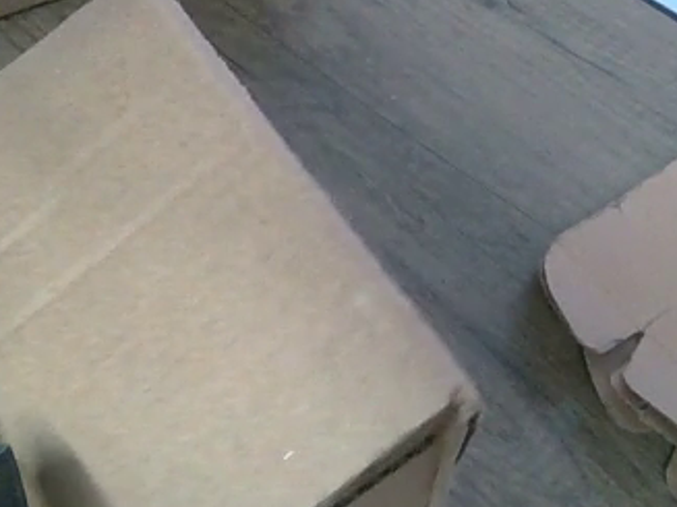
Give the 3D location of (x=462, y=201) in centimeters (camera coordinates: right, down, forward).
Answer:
(6.5, -2.7, 41.8)

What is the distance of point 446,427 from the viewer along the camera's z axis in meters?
0.098

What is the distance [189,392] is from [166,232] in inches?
0.86

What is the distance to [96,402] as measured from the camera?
0.105 meters

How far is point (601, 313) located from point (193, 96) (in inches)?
11.41

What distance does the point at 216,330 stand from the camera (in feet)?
0.339

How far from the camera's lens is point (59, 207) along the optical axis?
4.53 inches

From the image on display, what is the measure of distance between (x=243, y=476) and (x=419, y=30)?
43.4 cm

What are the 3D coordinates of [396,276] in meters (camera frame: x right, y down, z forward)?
(0.028, 0.010, 0.386)

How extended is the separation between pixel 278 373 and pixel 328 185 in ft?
1.045

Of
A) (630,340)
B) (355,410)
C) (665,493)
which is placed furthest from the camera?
(630,340)

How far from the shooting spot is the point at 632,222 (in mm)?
410

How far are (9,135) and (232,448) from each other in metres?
0.060

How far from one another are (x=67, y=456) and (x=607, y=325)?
299mm

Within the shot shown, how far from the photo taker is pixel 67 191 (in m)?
0.116

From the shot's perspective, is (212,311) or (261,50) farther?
(261,50)

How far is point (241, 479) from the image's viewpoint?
97 millimetres

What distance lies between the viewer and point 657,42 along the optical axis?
0.515 meters

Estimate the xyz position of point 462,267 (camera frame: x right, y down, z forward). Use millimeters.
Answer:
(61, 7, 393)

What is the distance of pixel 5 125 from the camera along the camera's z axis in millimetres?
123

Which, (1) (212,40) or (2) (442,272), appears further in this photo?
(1) (212,40)

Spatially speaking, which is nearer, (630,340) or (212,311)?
(212,311)

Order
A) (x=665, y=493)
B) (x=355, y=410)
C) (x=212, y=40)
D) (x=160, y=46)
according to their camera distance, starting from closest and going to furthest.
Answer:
(x=355, y=410) < (x=160, y=46) < (x=665, y=493) < (x=212, y=40)
